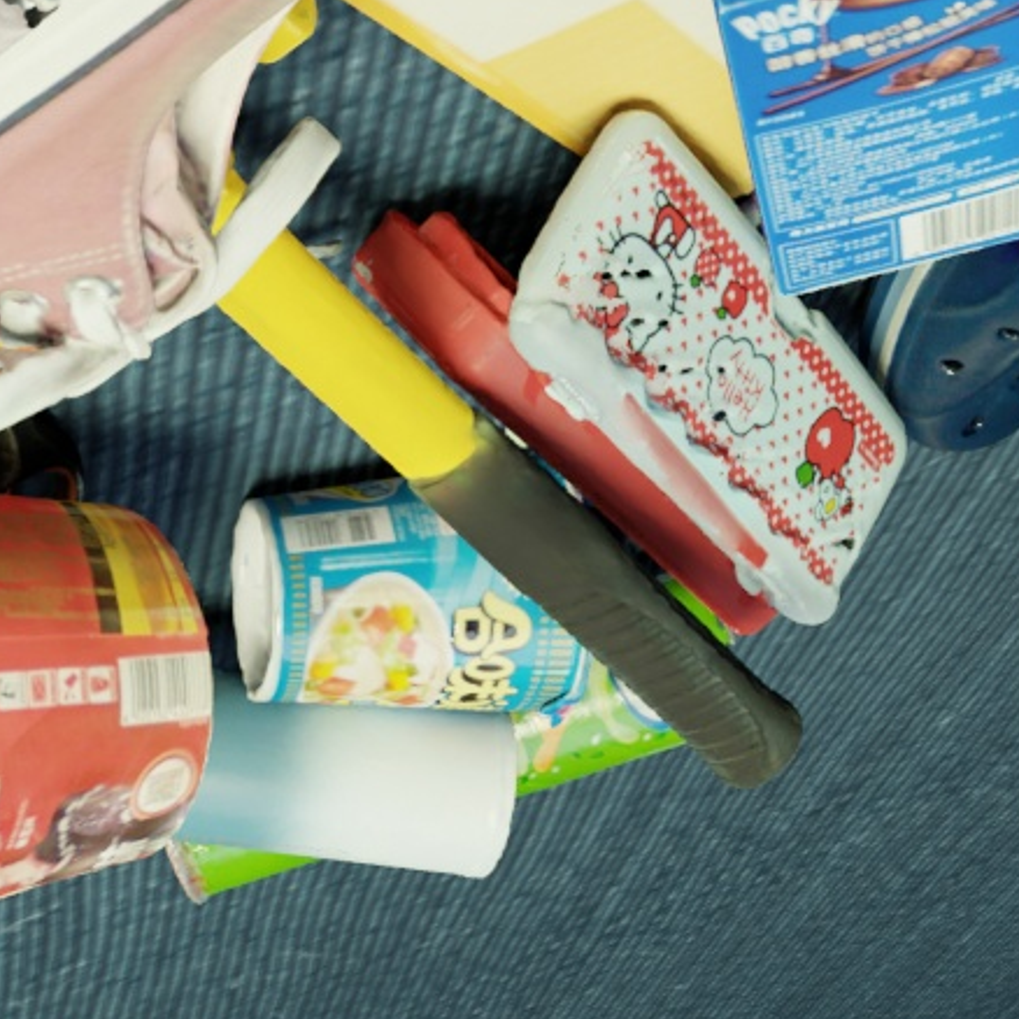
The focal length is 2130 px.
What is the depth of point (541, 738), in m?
0.813
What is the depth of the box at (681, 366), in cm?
66.4
